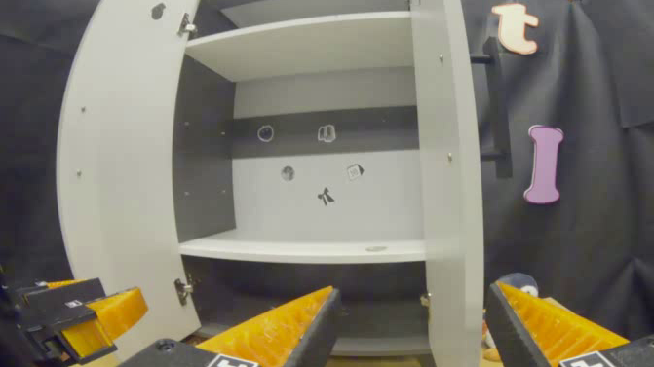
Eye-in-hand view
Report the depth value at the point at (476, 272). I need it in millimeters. 216 mm
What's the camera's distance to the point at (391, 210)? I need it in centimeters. 77.5 cm
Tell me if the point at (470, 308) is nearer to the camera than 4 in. Nope
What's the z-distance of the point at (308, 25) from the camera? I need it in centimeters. 50.2 cm
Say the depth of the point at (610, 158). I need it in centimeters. 74.5 cm
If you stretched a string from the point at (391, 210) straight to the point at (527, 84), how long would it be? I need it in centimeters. 71.4 cm
